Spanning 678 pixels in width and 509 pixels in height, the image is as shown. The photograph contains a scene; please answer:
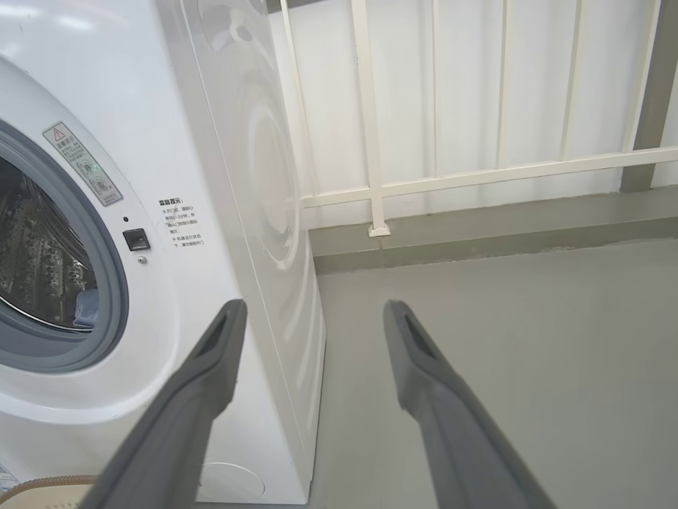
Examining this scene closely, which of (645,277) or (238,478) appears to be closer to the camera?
(238,478)

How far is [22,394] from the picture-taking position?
0.432 meters

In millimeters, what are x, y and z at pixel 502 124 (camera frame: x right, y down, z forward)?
(459, -368, 1023)

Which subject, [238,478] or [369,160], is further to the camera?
[369,160]

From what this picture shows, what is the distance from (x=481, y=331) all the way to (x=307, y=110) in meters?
0.752

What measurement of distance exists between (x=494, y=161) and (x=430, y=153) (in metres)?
0.192

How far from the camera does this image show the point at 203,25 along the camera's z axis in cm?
28.6

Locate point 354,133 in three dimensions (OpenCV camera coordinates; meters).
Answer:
(0.045, -0.362, 1.049)

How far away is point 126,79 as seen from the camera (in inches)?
9.46

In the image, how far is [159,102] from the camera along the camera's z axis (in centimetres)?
24.8

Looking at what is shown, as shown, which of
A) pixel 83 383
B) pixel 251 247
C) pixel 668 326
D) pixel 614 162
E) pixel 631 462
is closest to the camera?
pixel 251 247

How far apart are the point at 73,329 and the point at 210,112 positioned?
0.403 metres

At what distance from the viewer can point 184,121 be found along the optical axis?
0.255m

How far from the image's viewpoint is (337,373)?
2.433 ft

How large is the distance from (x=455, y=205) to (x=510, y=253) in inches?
9.99

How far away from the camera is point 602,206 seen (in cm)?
111.3

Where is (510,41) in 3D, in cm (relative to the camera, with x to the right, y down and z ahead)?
(45.3, -56.3, 94.7)

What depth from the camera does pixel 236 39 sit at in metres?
0.359

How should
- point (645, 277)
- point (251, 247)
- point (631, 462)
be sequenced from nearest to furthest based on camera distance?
point (251, 247) → point (631, 462) → point (645, 277)

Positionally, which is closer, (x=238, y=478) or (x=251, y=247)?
(x=251, y=247)

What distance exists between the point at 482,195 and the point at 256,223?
1016 millimetres

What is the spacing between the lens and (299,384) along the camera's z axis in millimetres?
511

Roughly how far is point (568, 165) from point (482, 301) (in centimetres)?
50.7
